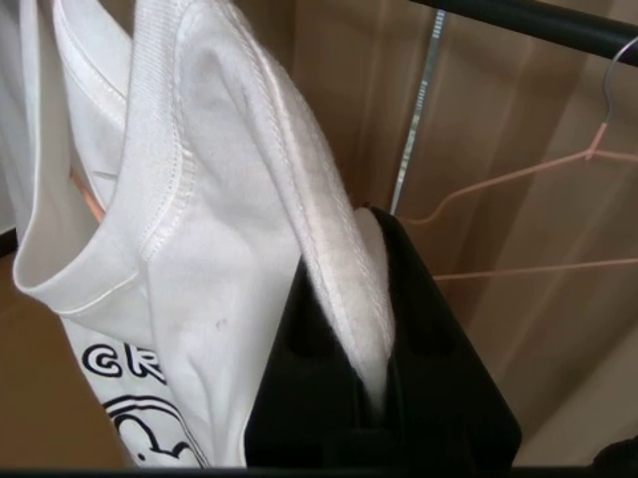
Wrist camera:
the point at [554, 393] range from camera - 73.5 cm
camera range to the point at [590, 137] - 49.3 cm
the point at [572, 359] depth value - 67.6 cm
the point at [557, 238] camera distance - 59.5 cm
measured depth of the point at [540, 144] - 53.6 cm
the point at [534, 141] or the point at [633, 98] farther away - The point at [534, 141]
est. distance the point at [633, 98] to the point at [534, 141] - 11.2 cm
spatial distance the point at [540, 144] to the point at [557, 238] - 14.3 cm
